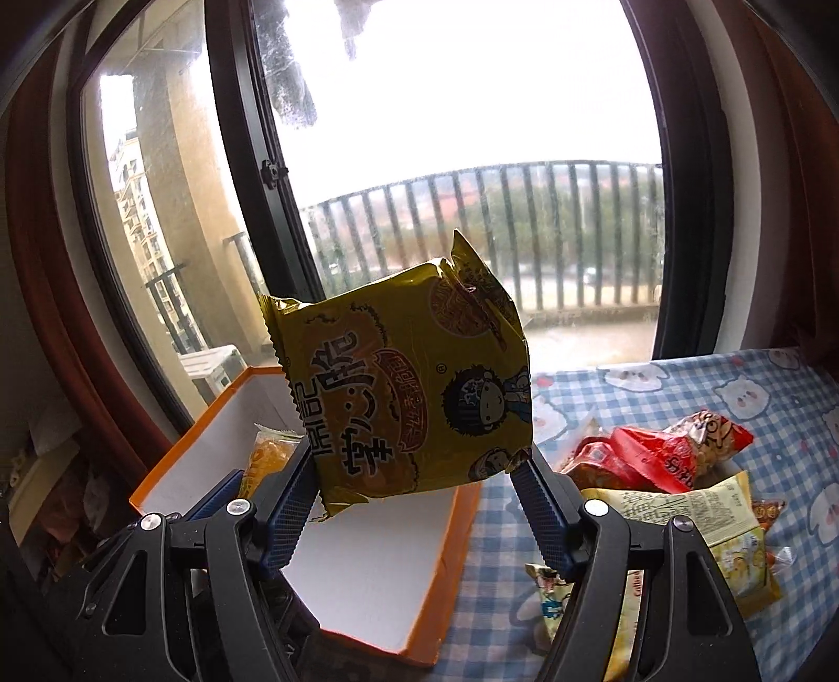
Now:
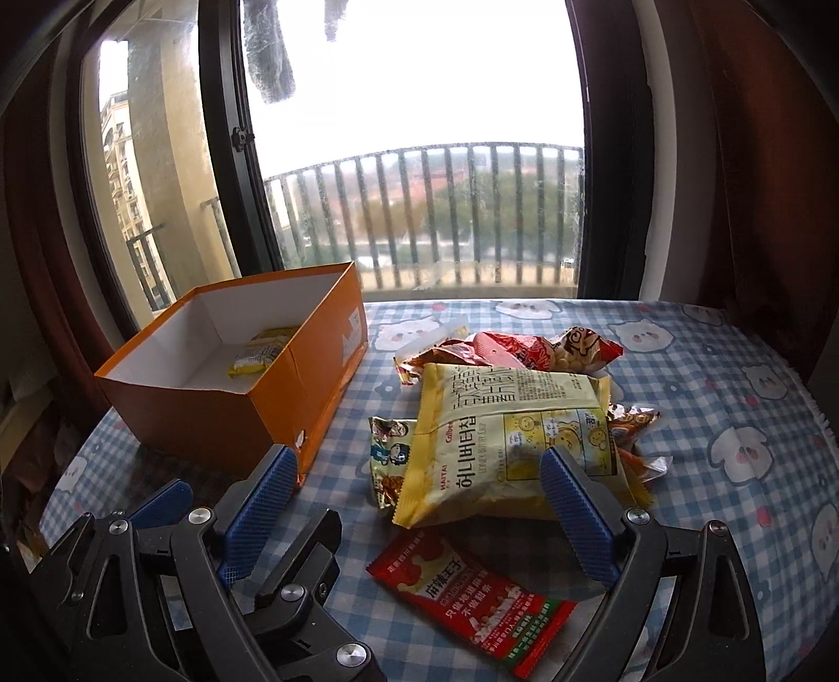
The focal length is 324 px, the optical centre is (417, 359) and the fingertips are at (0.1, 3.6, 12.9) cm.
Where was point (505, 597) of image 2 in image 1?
out of view
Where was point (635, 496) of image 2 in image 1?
[773, 595]
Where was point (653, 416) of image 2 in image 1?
[779, 506]
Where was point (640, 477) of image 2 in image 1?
[772, 571]
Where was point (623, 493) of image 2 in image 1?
[767, 596]
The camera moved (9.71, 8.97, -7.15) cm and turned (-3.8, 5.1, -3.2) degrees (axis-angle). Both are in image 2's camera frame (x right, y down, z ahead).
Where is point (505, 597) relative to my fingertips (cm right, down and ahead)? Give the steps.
Same point in image 1: out of view, so can't triangulate
Depth ≈ 15.7 cm
Right of the camera ≈ 5.5 cm
Down from the camera ≈ 14.9 cm
From the fingertips = (right, down, depth) - fingertips = (5.5, 14.9, 15.7) - (0.1, 3.6, 12.9) = (5.4, 11.3, 2.8) cm
Is that point where the fingertips would close? no
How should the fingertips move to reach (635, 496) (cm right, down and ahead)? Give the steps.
Same point in image 1: (773, 595)
Lens distortion: too large to triangulate
Depth ≈ 17.0 cm
Right of the camera ≈ 14.9 cm
Down from the camera ≈ 9.3 cm
From the fingertips = (right, down, depth) - fingertips = (14.9, 9.3, 17.0) - (0.1, 3.6, 12.9) = (14.8, 5.7, 4.1) cm
Is that point where the fingertips would close? no
